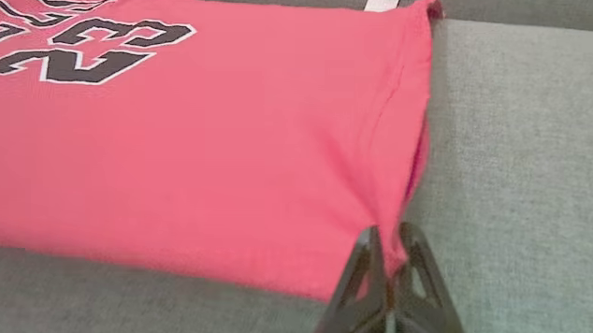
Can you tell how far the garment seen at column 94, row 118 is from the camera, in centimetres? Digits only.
20.7
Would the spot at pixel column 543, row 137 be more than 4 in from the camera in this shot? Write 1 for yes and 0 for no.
1
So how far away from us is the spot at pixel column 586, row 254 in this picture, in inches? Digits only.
6.0
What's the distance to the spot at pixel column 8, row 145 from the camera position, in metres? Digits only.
0.205
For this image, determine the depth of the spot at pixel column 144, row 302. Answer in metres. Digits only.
0.173
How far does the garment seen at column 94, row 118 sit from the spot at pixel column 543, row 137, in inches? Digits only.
7.5
